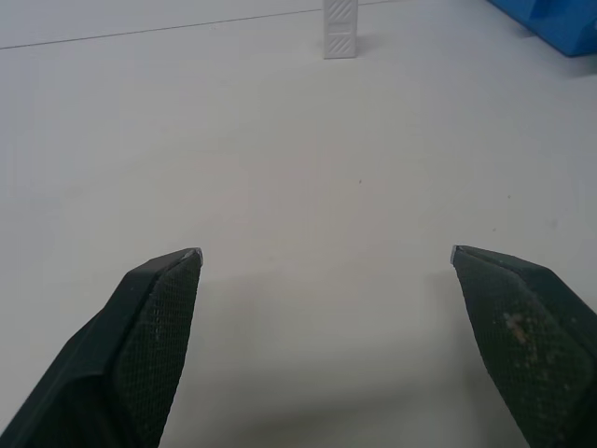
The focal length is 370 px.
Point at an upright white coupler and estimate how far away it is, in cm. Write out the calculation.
Position in the image: (338, 28)
Edges: (324, 29), (356, 29)
Span in pixels = 356 - 324 = 32 px
True span ≈ 1.9 cm
Depth = focal length * true span / span in pixels = 370 * 1.9 / 32 = 22.0 cm
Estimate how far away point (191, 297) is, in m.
0.091
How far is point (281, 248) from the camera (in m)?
0.128
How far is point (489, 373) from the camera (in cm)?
8.3
